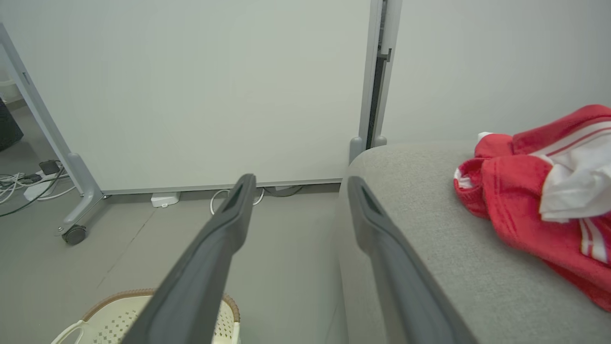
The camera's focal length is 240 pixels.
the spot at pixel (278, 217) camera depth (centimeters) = 80
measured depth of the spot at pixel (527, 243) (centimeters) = 21
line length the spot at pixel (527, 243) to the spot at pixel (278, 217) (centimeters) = 67
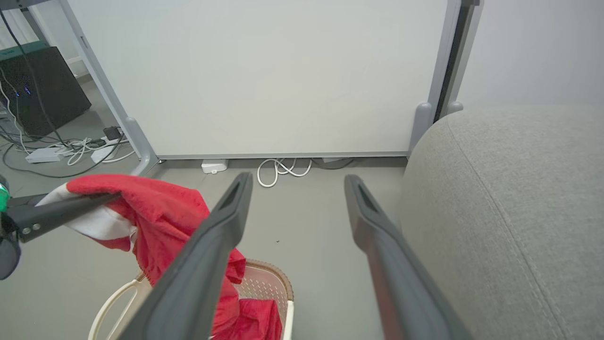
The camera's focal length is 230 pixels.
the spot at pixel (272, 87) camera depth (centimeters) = 65
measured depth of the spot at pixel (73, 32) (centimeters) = 61
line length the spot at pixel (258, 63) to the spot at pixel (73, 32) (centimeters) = 54
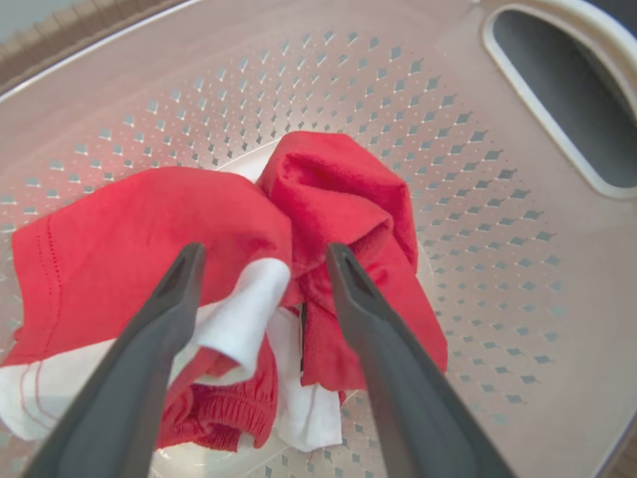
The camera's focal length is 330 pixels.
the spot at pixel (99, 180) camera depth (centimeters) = 15
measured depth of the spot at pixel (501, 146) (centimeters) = 17
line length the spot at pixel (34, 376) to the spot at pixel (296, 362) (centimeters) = 12
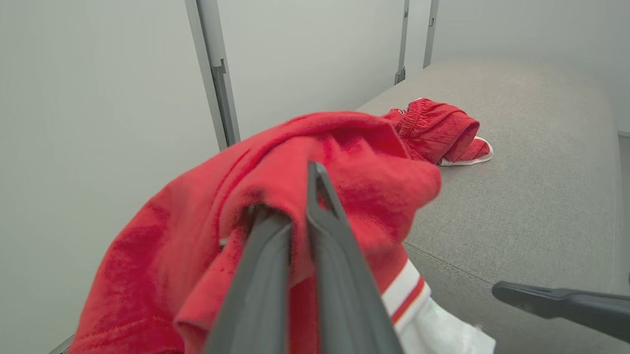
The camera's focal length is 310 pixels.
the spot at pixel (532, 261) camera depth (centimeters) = 37
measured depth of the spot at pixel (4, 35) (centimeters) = 38
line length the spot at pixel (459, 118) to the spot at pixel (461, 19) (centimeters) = 109
